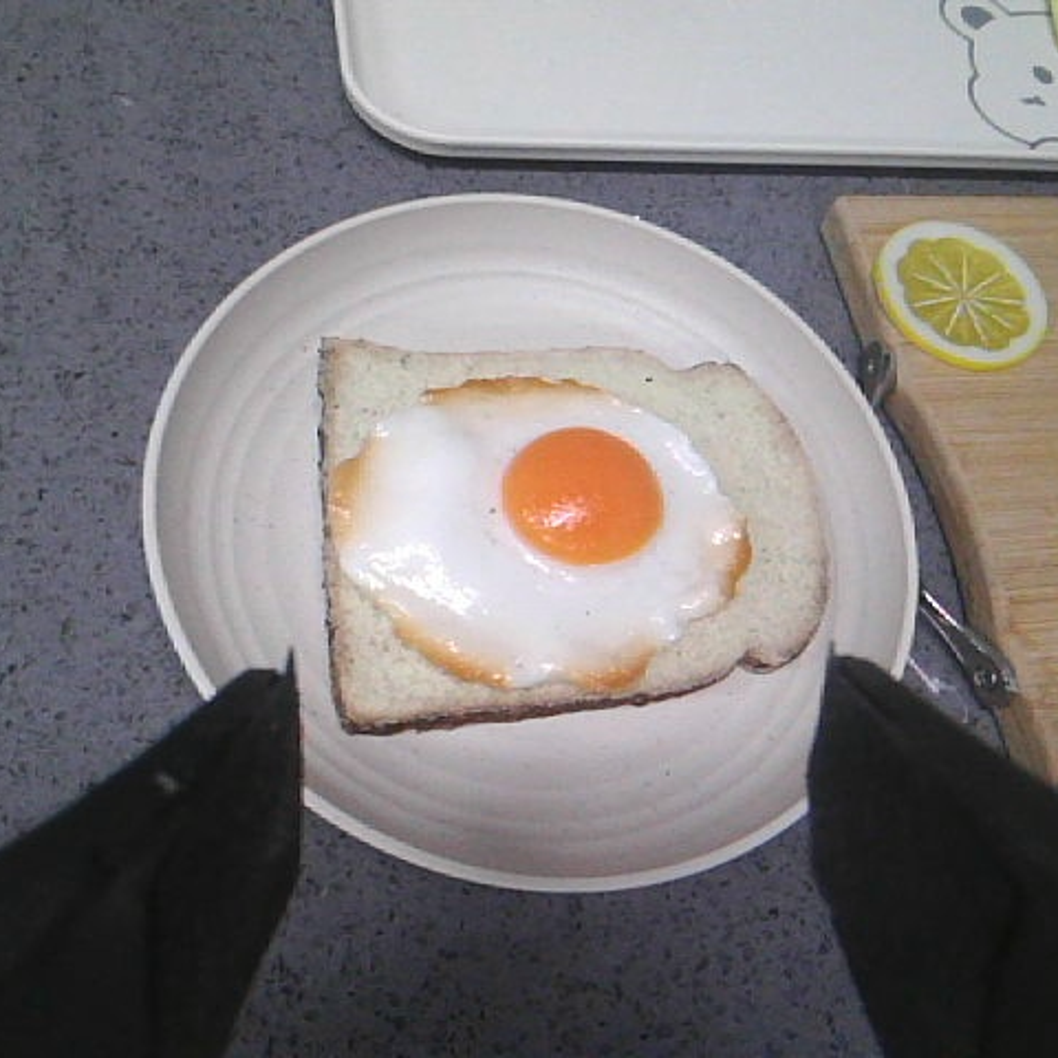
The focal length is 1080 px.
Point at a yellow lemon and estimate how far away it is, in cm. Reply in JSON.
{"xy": [955, 287], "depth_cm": 35.7}
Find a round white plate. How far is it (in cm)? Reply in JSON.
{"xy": [618, 799], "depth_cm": 26.2}
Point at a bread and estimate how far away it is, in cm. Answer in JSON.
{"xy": [386, 688], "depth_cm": 25.3}
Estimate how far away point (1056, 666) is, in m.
0.295
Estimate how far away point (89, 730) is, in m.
0.253
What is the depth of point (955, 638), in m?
0.304
